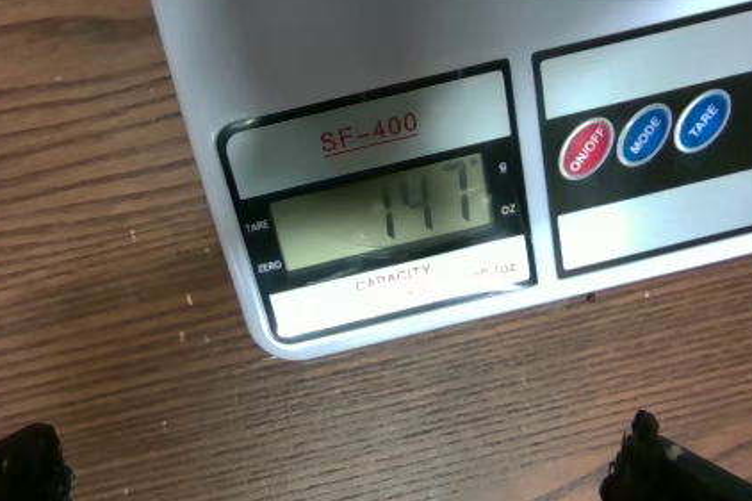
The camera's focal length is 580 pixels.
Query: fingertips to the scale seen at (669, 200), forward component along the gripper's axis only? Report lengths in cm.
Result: About 6.5 cm.
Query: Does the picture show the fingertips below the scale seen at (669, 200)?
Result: Yes.
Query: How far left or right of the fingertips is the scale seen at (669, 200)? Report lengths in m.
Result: Right 0.080 m.
